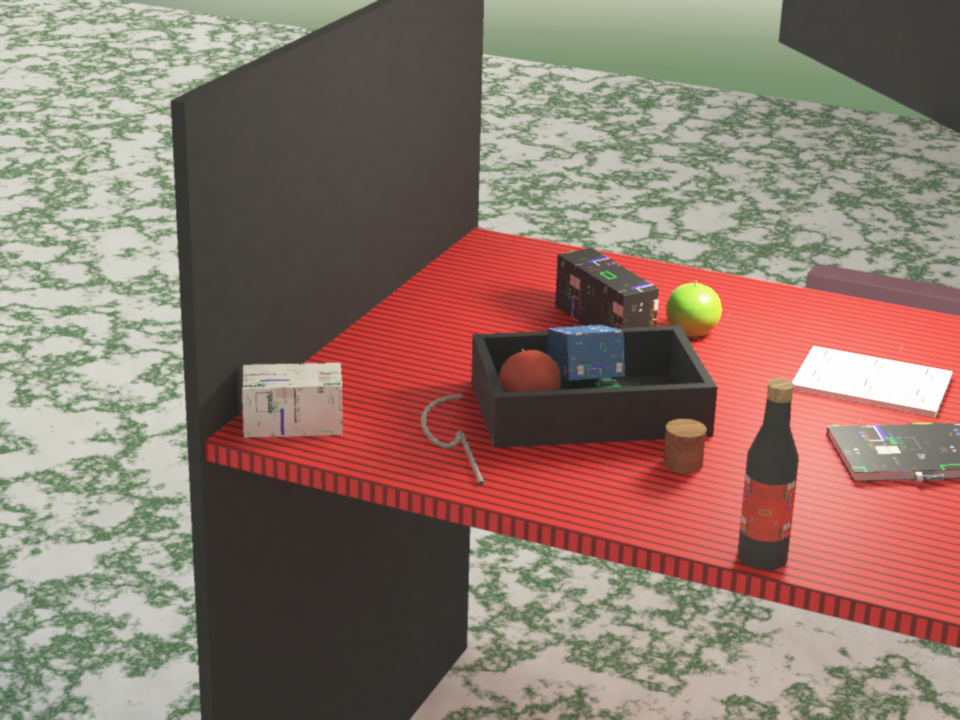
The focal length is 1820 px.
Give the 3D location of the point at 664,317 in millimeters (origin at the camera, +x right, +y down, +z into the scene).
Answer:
(285, -66, 2812)

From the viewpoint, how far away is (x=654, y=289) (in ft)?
8.82

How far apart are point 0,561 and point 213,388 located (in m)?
1.55

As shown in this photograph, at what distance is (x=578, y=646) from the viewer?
353.6 cm

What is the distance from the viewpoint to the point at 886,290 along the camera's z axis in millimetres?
3616

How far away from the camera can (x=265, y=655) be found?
2.71 meters

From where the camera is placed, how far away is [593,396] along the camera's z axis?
2402mm

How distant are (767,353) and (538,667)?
1020 mm

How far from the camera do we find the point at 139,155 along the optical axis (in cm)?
607.4

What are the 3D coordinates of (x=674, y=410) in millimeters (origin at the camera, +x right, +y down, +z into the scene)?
(259, 67, 2430)

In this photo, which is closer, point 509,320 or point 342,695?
point 509,320

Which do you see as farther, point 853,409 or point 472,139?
point 472,139

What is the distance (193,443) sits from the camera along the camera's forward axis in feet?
7.89

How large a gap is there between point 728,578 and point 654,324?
641 mm

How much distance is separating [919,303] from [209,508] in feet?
5.61

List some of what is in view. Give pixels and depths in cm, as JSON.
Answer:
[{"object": "cylinder", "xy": [684, 446], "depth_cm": 234.4}, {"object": "bottle", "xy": [770, 484], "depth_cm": 210.2}]

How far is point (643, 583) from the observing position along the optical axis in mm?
3748
